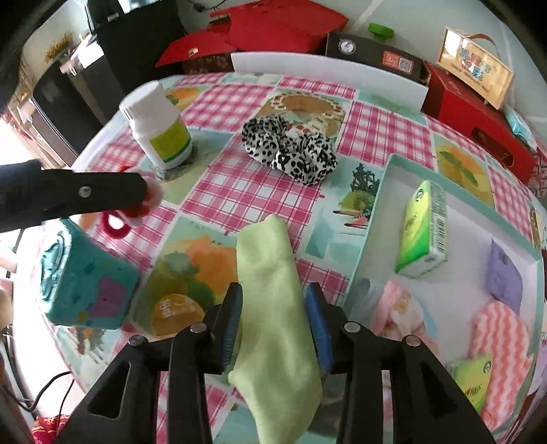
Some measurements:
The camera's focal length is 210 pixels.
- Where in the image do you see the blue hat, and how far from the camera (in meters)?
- I can't find the blue hat in this picture.
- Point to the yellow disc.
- [174, 314]
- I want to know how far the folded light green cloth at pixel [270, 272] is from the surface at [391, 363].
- 0.098 meters
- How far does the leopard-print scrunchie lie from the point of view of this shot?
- 0.176 meters
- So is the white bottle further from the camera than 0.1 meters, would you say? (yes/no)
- yes
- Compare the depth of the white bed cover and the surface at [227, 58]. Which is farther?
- There isn't a white bed cover in this view.
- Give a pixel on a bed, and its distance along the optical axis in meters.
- I can't see the bed here.
